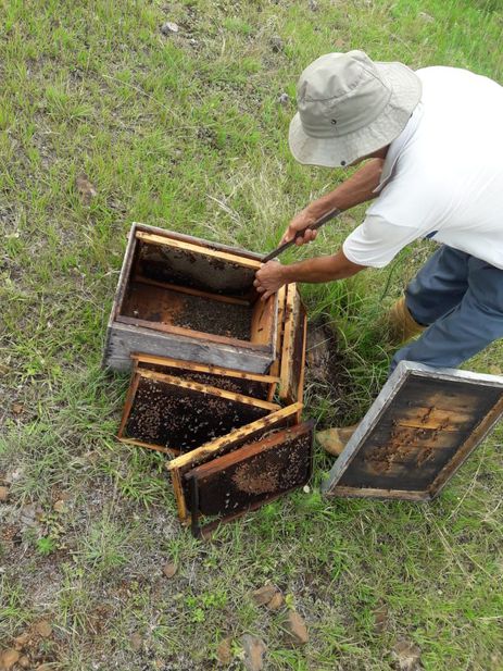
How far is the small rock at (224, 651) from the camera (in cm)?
254.3
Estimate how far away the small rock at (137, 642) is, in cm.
248.4
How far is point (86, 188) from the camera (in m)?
3.73
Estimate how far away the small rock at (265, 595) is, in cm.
275.0
